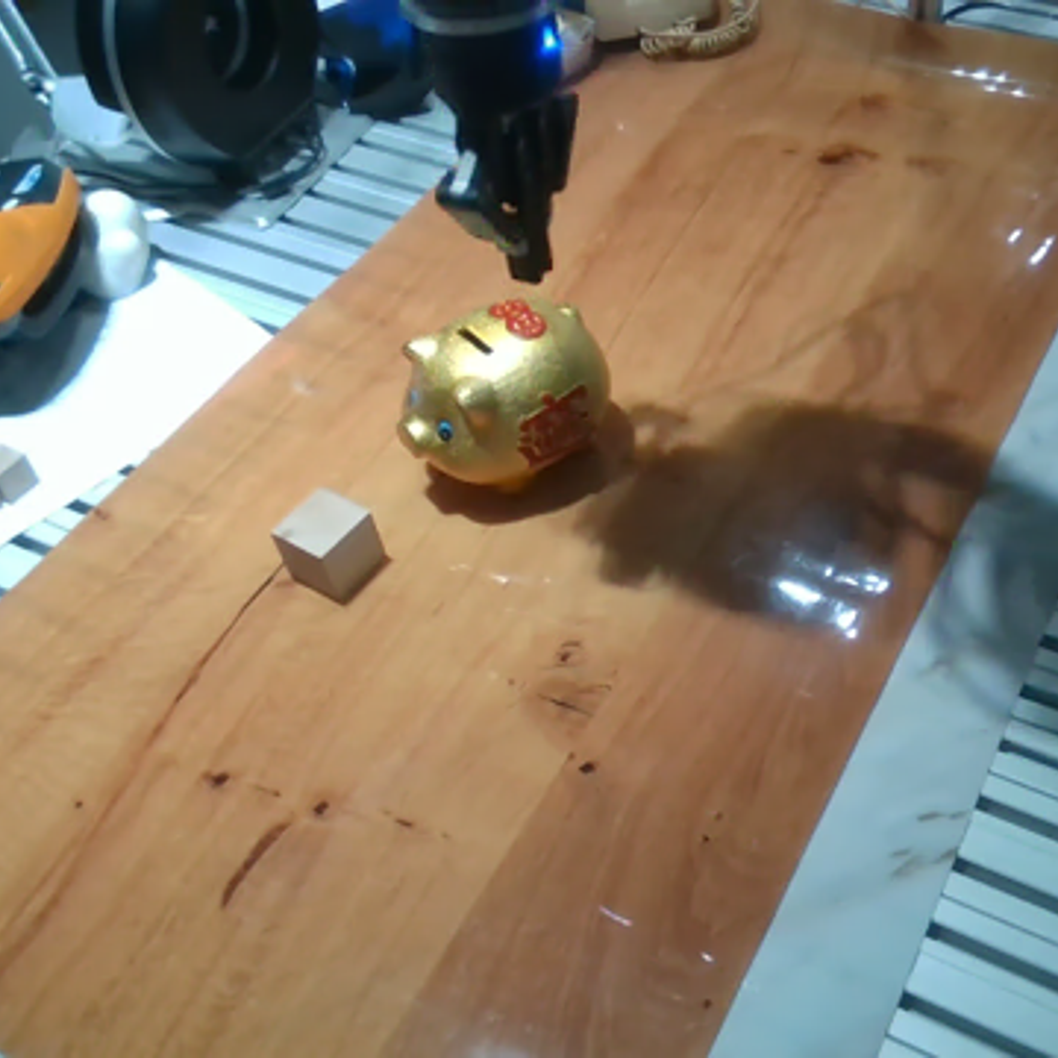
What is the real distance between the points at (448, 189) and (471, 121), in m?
0.04
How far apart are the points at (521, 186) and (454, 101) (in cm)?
6.3
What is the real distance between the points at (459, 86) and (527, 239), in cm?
10.9
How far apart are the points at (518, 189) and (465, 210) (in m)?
0.04
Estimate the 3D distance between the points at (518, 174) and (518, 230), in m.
0.04
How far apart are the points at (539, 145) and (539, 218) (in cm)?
5.6
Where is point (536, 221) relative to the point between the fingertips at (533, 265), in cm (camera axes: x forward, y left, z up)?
-1.0, -0.3, 2.5
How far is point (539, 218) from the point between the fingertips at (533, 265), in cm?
3.0
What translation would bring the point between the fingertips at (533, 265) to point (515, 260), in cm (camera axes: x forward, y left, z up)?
-3.4, 0.6, -0.3
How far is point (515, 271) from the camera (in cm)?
82.3
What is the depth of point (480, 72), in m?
0.72
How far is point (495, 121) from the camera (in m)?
0.74
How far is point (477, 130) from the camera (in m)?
0.74
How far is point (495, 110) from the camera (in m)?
0.73
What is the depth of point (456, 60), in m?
0.71
